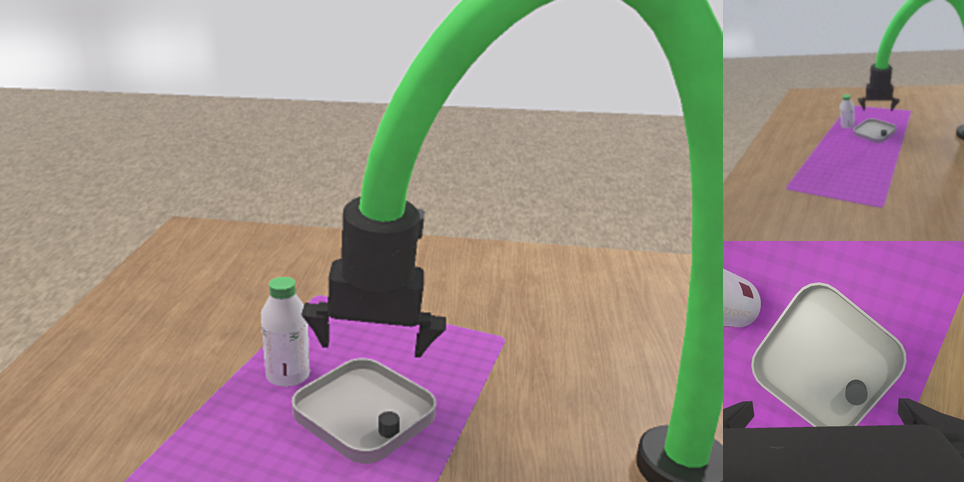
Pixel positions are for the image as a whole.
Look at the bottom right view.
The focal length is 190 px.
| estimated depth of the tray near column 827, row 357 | 8 in |
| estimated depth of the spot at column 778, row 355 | 8 in |
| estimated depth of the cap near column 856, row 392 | 8 in |
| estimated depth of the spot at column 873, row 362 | 8 in |
